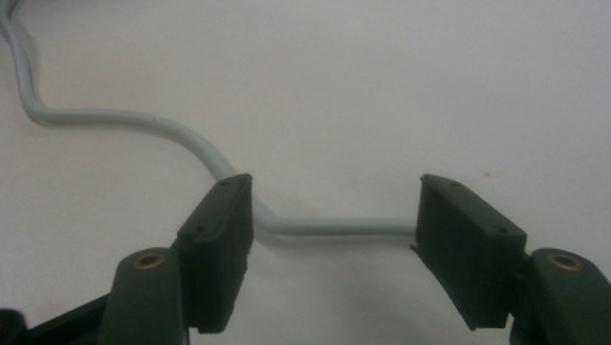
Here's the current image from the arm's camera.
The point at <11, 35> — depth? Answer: About 261 mm.
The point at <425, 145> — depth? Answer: About 194 mm.
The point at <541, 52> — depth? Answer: About 245 mm.
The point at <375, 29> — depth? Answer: About 265 mm.
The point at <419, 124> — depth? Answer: About 204 mm.
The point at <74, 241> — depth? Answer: About 164 mm.
